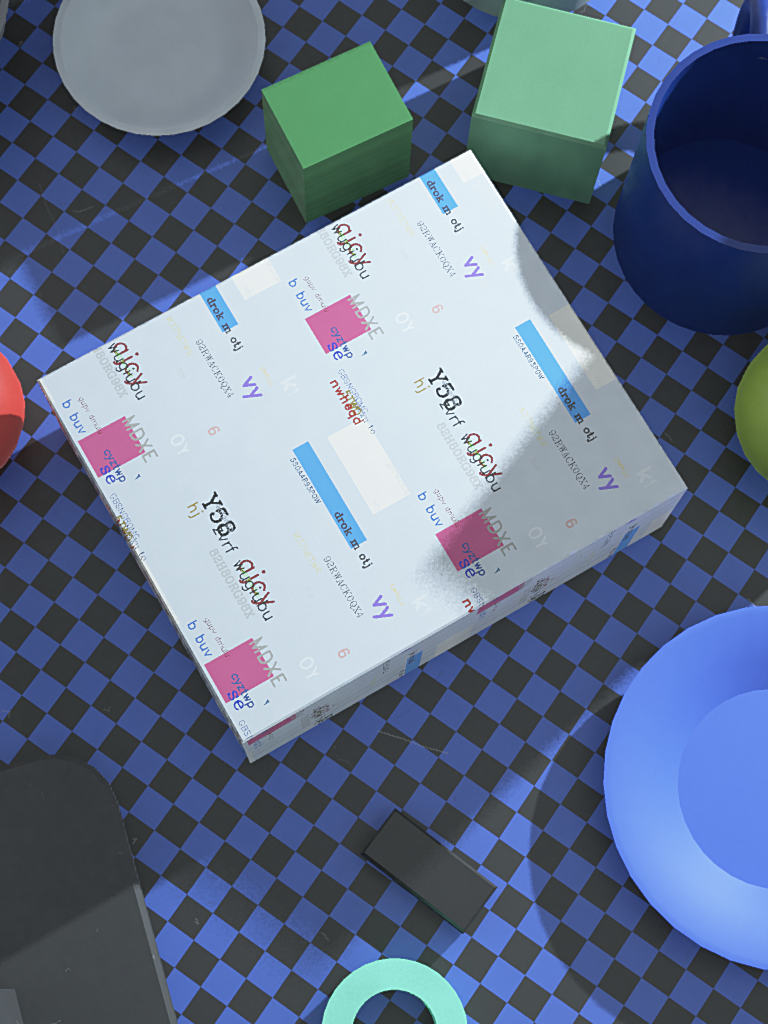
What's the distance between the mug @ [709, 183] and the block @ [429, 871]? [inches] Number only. 12.4
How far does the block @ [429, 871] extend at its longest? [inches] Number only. 1.9
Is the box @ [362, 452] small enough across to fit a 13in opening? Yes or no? yes
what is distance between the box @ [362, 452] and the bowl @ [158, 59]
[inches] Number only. 8.7
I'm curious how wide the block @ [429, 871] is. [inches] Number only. 0.9
